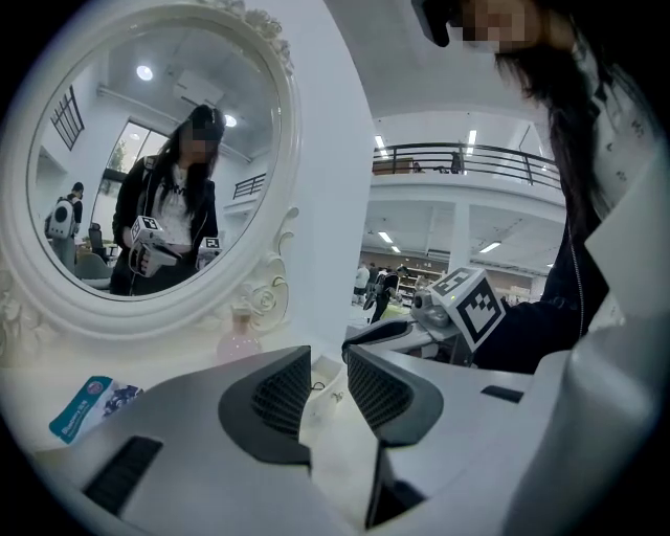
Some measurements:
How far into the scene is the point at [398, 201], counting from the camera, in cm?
~270.6cm.
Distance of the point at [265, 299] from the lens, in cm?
~32.1cm.
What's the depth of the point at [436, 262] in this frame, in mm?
~4738mm.
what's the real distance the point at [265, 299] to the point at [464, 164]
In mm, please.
~3837mm.
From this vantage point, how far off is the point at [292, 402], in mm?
~81mm.
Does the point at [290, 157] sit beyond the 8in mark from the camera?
Yes.
